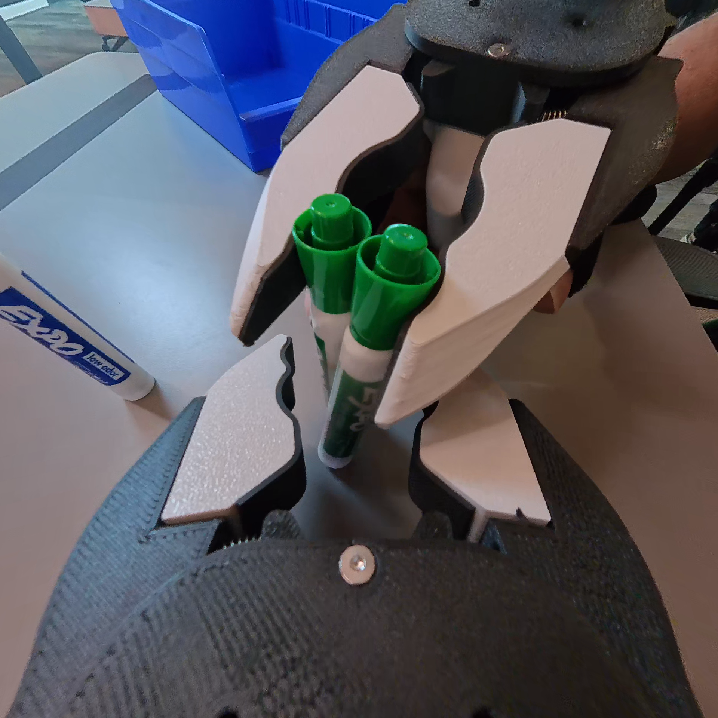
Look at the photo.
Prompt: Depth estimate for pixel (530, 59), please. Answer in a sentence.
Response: The depth is 8.2 centimeters.

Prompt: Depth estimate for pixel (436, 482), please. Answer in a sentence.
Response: The depth is 6.8 centimeters.

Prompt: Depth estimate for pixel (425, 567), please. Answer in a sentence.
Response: The depth is 5.0 centimeters.

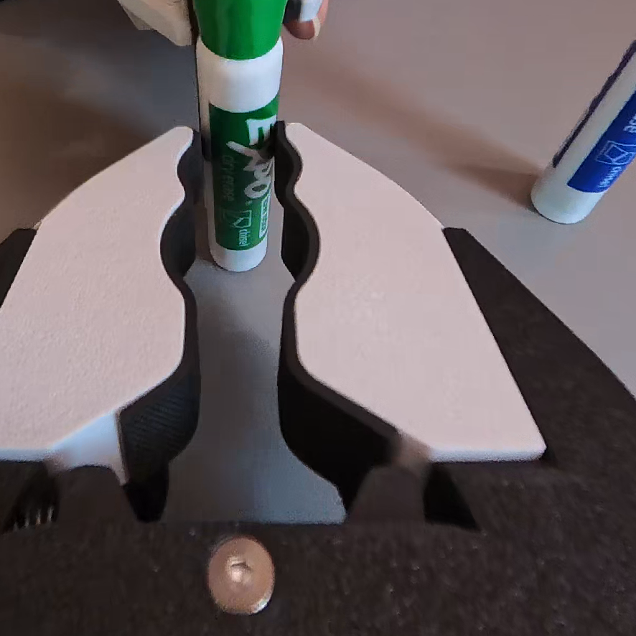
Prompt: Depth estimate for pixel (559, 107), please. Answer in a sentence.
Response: The depth is 21.7 centimeters.

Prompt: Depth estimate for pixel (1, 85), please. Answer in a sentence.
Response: The depth is 20.4 centimeters.

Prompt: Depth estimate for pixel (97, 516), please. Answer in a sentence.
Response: The depth is 6.1 centimeters.

